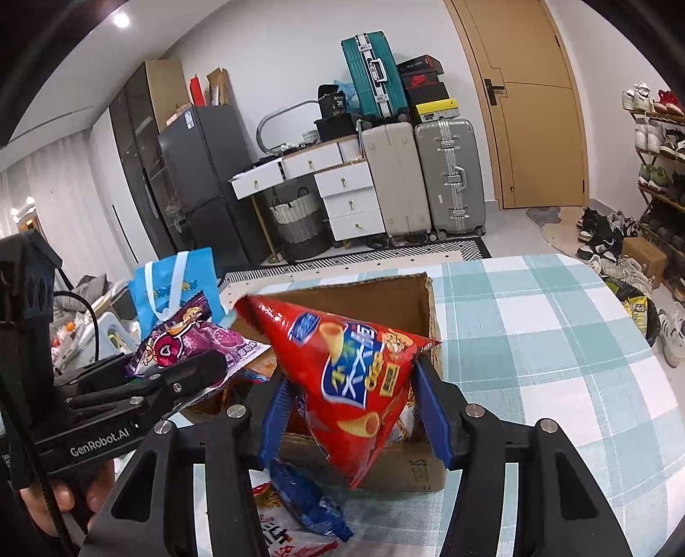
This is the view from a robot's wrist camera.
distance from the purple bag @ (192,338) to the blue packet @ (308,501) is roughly 13 cm
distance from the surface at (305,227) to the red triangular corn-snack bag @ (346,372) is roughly 180 cm
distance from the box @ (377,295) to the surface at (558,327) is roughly 23 cm
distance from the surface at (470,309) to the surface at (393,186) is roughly 134 cm
